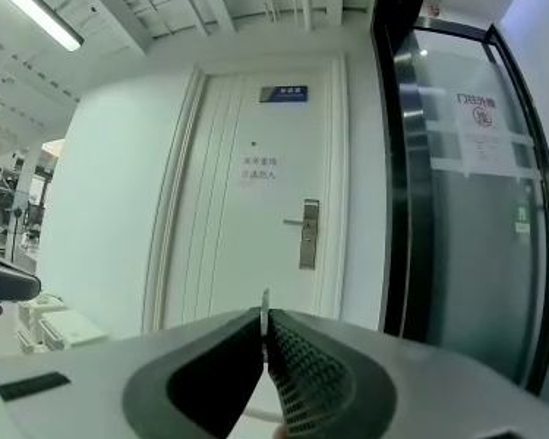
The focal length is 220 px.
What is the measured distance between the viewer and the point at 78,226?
128.4 cm

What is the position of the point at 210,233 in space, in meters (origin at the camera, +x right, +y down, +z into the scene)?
(-0.347, 0.077, 1.166)

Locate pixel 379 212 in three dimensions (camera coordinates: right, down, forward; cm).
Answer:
(52.4, -2.9, 104.5)

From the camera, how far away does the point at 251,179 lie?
47.12 inches

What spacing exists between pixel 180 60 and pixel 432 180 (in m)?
1.964

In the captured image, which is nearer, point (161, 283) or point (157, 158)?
point (161, 283)

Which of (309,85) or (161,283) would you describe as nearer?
(161,283)

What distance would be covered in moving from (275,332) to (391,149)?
120.8cm

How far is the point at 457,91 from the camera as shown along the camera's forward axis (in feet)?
3.045

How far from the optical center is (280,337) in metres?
0.096

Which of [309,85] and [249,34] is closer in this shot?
[309,85]

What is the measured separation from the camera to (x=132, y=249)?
1.178m

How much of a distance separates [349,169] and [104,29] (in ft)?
8.519

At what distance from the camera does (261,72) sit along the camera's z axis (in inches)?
53.24

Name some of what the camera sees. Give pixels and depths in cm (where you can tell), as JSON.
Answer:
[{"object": "key", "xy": [265, 308]}, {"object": "paper notice", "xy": [258, 169], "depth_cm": 120.3}]

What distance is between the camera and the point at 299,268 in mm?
1068

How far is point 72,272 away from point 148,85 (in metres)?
1.555

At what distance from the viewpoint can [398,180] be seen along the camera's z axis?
986mm
